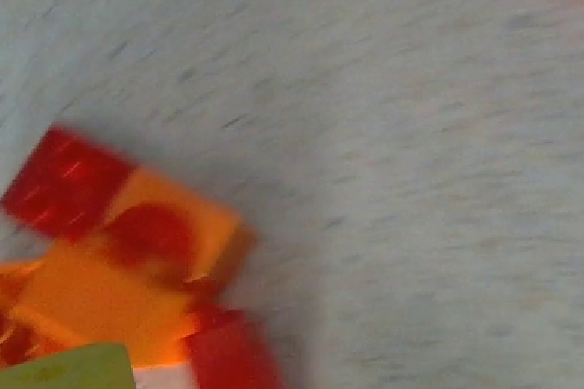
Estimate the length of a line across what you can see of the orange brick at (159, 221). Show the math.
Real size ≈ 3.9 cm
Endpoints: (116, 194), (236, 269)
Size in pixels = sqrt((236 - 116)^2 + (269 - 194)^2) = 142 px
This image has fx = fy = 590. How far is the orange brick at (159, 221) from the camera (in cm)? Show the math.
Depth = focal length * real size / size in pixels = 590 * 3.9 / 142 = 16.2 cm
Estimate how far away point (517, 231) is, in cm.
17.9
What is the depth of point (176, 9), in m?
0.208
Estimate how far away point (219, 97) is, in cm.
19.7
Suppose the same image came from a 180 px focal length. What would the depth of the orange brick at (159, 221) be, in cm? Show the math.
Depth = focal length * real size / size in pixels = 180 * 3.9 / 142 = 4.9 cm
